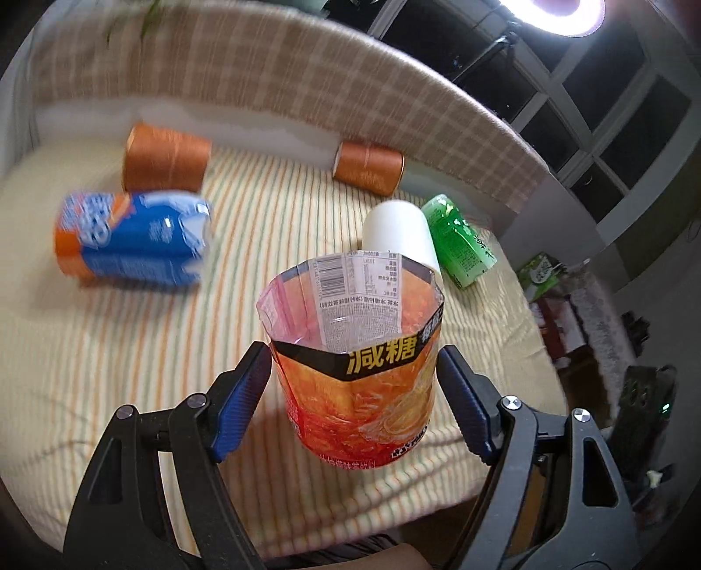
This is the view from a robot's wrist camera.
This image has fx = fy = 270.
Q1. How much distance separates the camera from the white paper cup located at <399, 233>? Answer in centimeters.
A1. 22.5 centimetres.

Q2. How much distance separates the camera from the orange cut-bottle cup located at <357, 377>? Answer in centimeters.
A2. 8.4 centimetres.

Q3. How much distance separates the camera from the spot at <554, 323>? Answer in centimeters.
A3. 57.3 centimetres.

